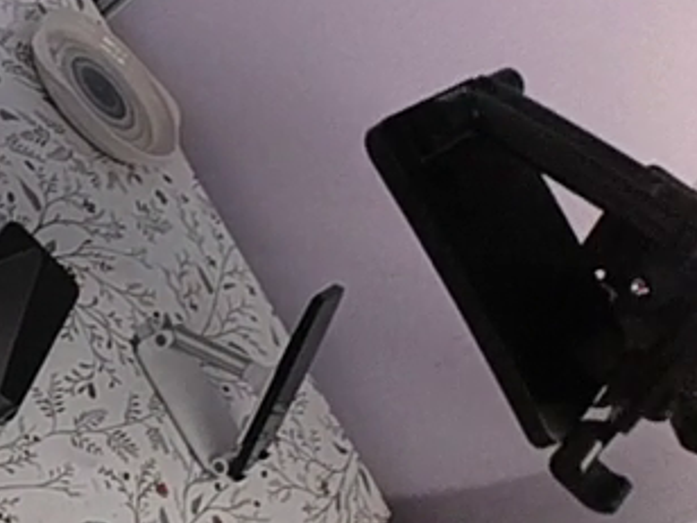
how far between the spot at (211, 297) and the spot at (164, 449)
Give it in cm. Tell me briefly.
About 20.8 cm apart.

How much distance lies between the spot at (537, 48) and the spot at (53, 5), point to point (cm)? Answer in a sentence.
That's roughly 50.6 cm.

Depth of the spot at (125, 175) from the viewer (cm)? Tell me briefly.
Estimated at 67.8 cm.

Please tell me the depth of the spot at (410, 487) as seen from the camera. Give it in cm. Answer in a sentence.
It's 81.7 cm away.

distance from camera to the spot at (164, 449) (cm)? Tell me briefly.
Approximately 50.9 cm.

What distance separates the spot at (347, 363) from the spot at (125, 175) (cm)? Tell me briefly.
About 31.4 cm.

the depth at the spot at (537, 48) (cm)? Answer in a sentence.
The camera is 75.9 cm from the spot at (537, 48).

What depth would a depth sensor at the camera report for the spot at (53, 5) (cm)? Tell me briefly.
Approximately 73.1 cm.

